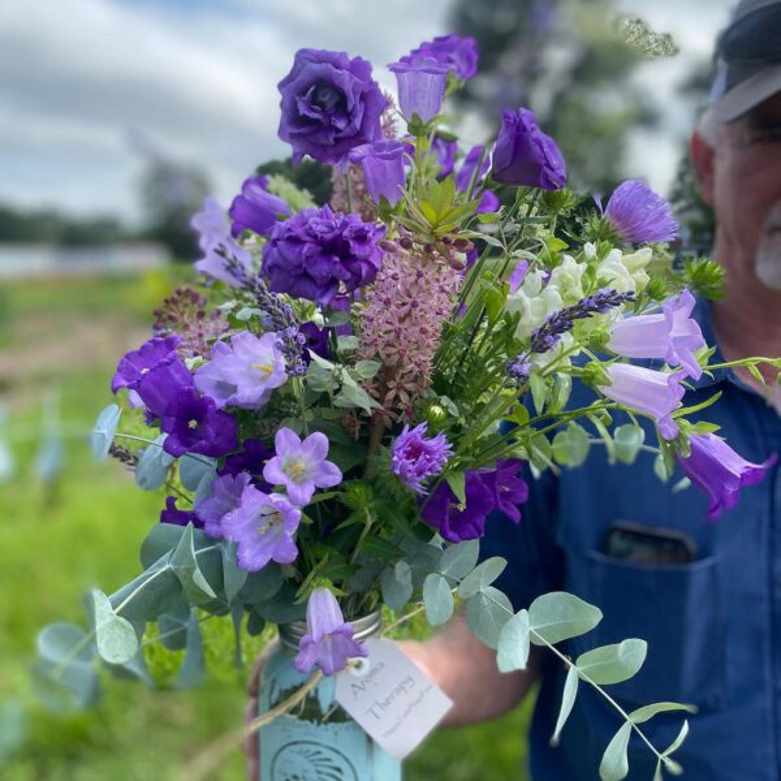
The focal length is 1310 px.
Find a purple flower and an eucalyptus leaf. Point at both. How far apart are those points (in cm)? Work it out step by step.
Purple flower: at (322, 254), depth ≈ 68.6 cm
Eucalyptus leaf: at (566, 702), depth ≈ 71.2 cm
Difference across the image ≈ 27.4 cm
Depth difference = 71.2 - 68.6 = 2.6 cm
Straight-line distance = sqrt(difference across the image^2 + depth difference^2) = sqrt(27.4^2 + 2.6^2) = 27.5 cm
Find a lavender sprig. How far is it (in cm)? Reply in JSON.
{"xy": [272, 314], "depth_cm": 68.5}
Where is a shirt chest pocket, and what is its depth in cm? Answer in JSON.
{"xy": [660, 624], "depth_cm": 109.0}
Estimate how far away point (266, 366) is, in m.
0.695
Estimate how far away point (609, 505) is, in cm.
114.3
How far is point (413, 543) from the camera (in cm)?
76.2
